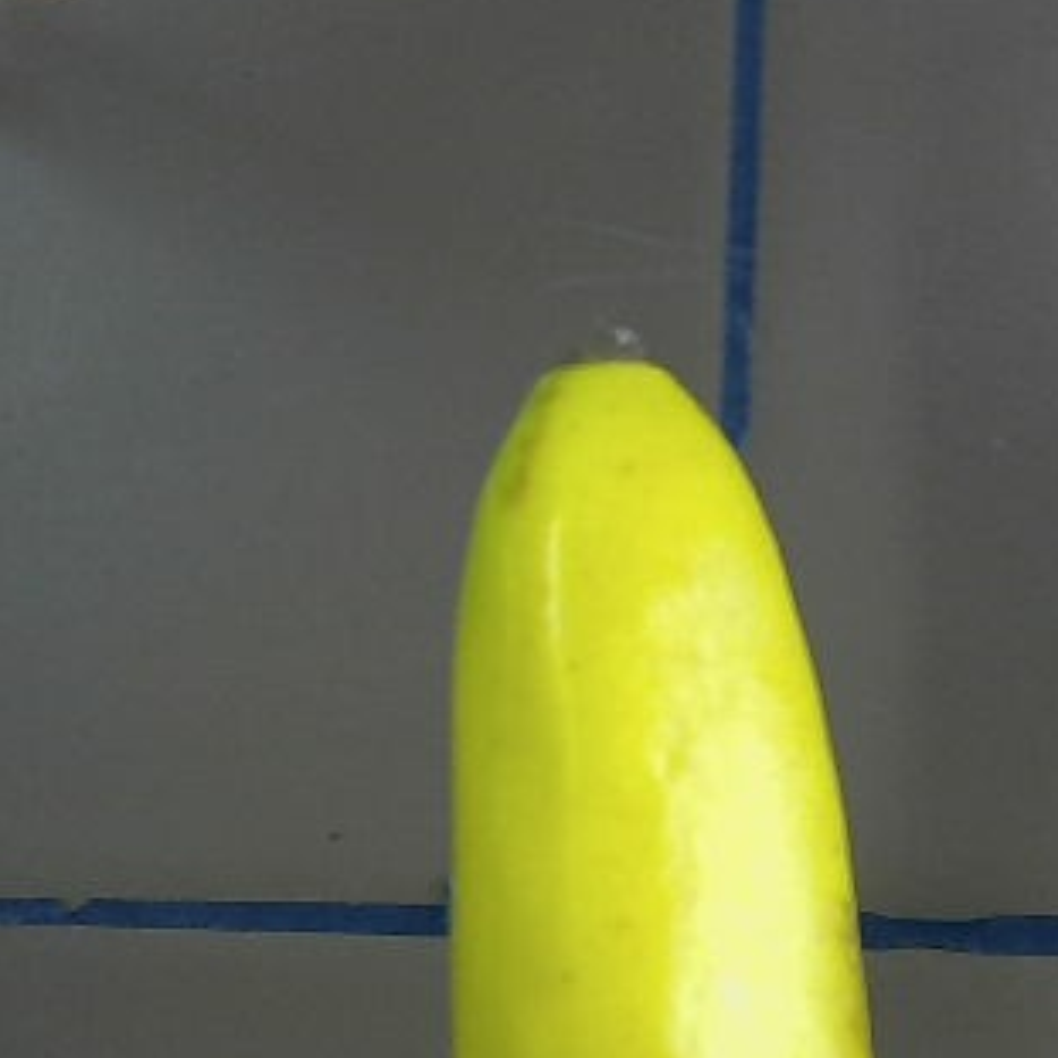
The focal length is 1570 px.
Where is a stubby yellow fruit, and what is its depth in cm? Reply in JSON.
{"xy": [658, 995], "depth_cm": 13.8}
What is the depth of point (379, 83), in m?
0.568
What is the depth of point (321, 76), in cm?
58.5
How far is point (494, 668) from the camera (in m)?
0.157
